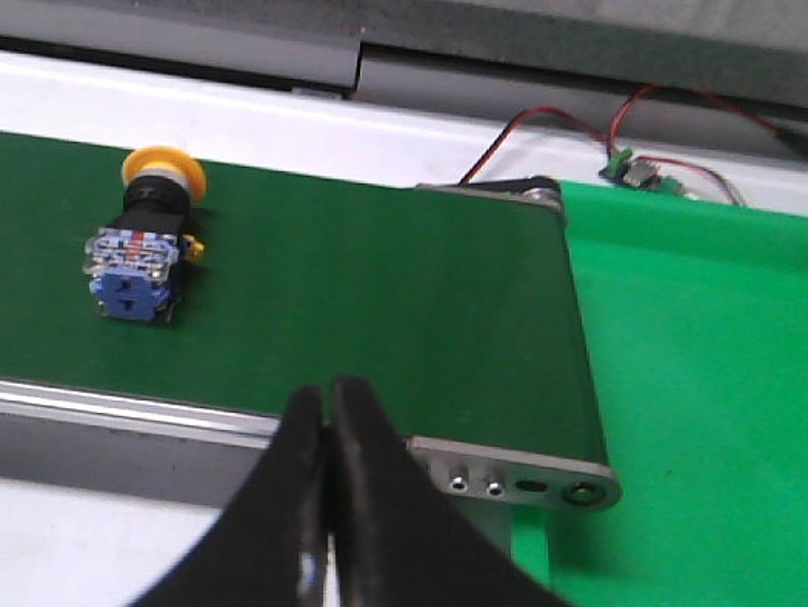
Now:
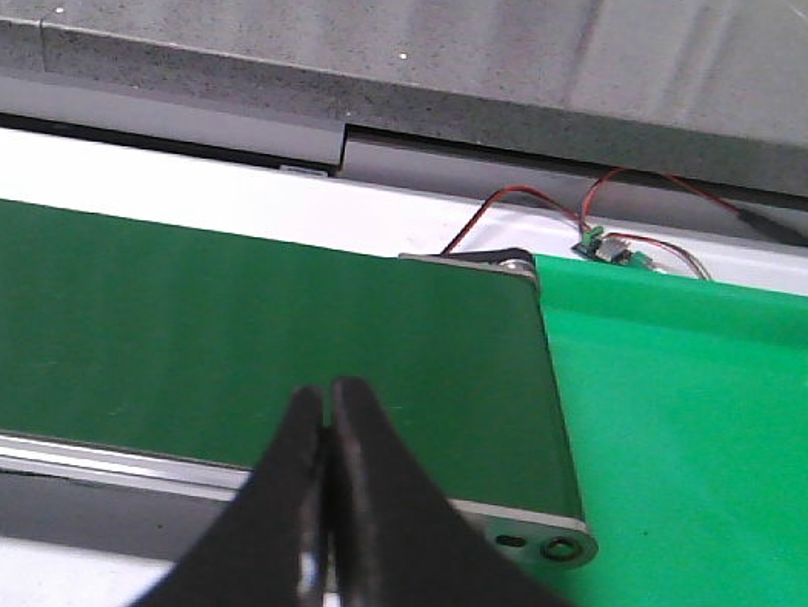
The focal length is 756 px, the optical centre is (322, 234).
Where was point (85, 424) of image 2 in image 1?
[96, 373]
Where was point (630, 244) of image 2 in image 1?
[660, 168]
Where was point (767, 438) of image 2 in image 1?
[797, 370]
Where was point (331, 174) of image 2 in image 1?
[346, 97]
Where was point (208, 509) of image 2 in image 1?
[227, 453]
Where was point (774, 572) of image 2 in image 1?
[800, 509]
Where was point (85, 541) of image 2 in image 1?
[103, 483]
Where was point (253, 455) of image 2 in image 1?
[268, 403]
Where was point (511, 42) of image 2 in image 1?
out of view
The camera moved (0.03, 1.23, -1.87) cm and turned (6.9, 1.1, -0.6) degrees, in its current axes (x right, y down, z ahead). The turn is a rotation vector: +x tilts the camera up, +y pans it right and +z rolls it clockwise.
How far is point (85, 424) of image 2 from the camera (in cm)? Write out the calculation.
Same point in image 1: (96, 373)
Lens distortion: small
Corrected for the turn = (96, 373) rotated by (-6.9, -1.1, 0.6) degrees = (71, 468)
Shift in y = 468 - 424 = 44 px
Pixels from centre = 468 - 234 = 234 px
Depth = (focal length * move down - pixels from centre * move ahead) / shift = (756 * 1.23 - 234 * (-1.87)) / 44 = (929.88 - (-437.58)) / 44 = 1367.46 / 44 = 31.1 cm
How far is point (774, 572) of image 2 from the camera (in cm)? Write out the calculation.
Same point in image 1: (800, 509)
Lens distortion: small
Corrected for the turn = (800, 509) rotated by (-6.9, -1.1, 0.6) degrees = (801, 618)
Shift in y = 618 - 572 = 46 px
Pixels from centre = 618 - 234 = 384 px
Depth = (focal length * move down - pixels from centre * move ahead) / shift = (756 * 1.23 - 384 * (-1.87)) / 46 = (929.88 - (-718.08)) / 46 = 1647.96 / 46 = 35.8 cm
